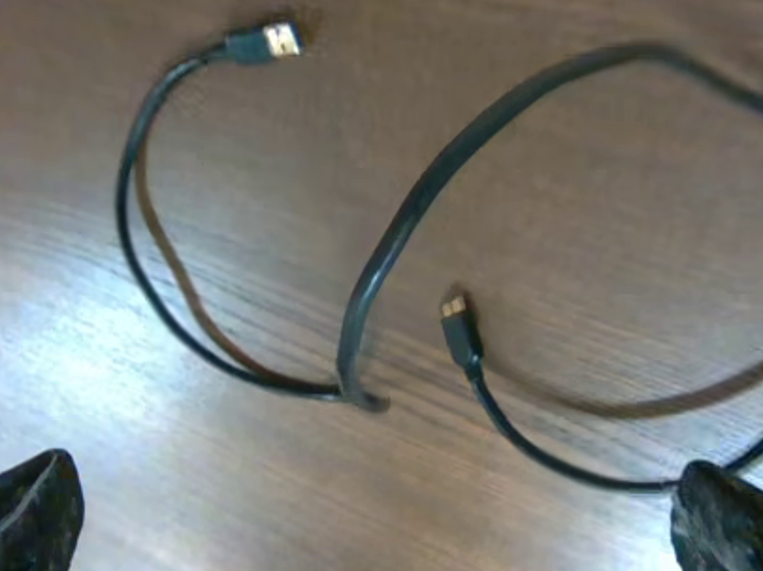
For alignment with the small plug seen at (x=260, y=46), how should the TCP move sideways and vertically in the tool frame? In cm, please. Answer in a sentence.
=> For the TCP to aim directly at the small plug seen at (x=260, y=46), the required in-plane correction is 5.3 cm left and 5.1 cm up.
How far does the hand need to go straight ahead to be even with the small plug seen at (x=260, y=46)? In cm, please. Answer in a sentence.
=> Along where the gripper points, the separation between its tips and the small plug seen at (x=260, y=46) is 20.3 cm.
